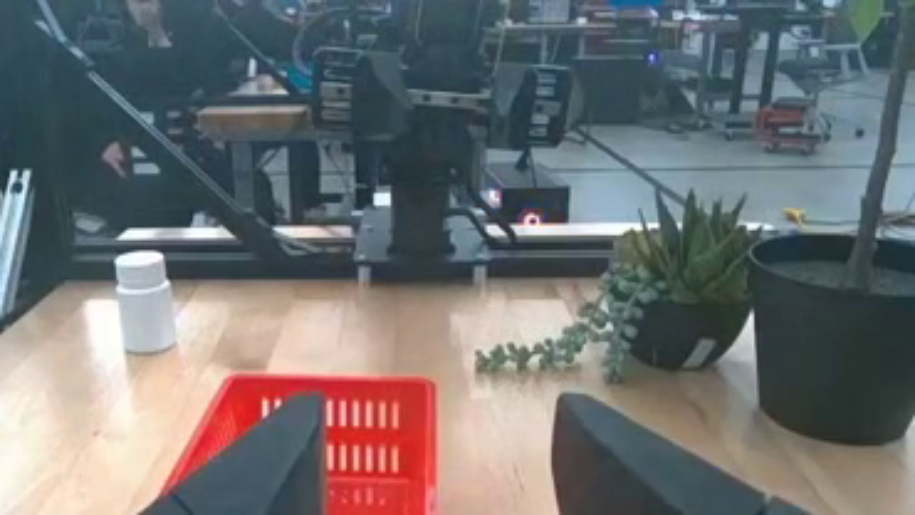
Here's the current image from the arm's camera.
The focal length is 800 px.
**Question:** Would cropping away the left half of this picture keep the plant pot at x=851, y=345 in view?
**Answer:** Yes

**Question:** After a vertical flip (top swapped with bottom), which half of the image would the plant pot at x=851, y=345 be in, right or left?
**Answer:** Right

